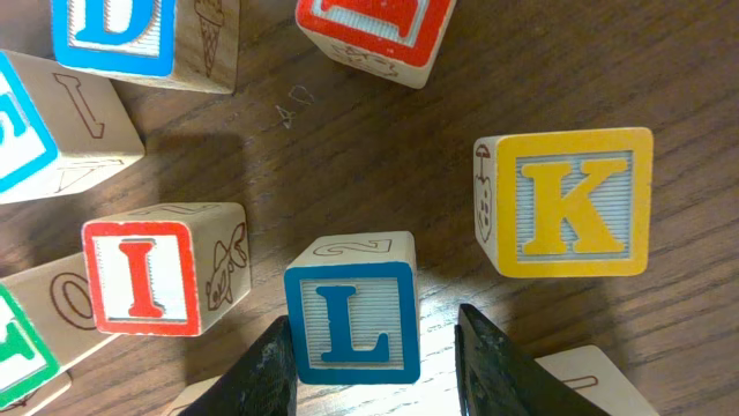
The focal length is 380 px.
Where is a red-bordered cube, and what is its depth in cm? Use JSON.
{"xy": [378, 35], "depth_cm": 7.6}
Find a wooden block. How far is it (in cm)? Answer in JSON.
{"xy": [562, 183], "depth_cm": 7.5}
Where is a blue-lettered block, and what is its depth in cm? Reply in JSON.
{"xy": [350, 277], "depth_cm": 8.4}
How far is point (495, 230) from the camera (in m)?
0.079
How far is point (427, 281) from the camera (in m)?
0.114
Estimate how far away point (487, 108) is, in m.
0.104
